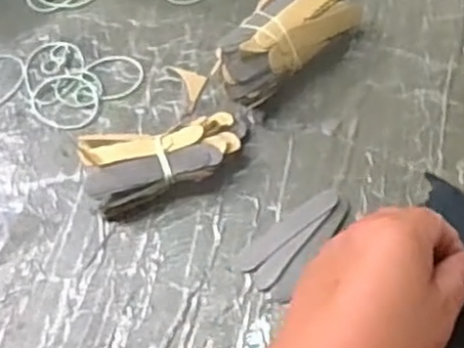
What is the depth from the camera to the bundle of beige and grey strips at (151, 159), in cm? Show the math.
Edges: (79, 160), (246, 131)
Physical size across the view ≈ 11.9 cm
Size in the image = sqrt((246 - 79)^2 + (160 - 131)^2) = 169 px
Focal length ≈ 710 px
Distance = focal length * physical size / size in the image = 710 * 11.9 / 169 = 50.0 cm
